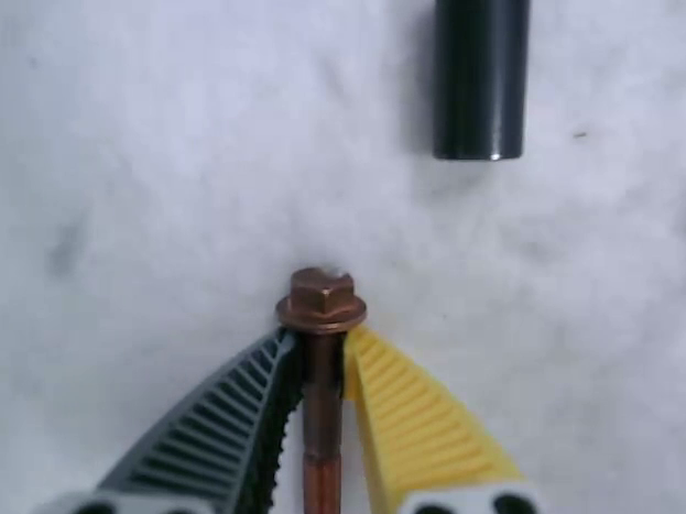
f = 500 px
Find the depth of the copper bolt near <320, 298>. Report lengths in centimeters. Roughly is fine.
11 centimeters.

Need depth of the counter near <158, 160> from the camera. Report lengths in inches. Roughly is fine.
4 inches.

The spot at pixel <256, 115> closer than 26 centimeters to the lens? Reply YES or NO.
YES.

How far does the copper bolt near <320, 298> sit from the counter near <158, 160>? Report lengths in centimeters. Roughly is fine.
5 centimeters.

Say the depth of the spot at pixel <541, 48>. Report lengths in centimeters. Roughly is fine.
10 centimeters.

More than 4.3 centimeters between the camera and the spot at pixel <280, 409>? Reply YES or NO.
YES.

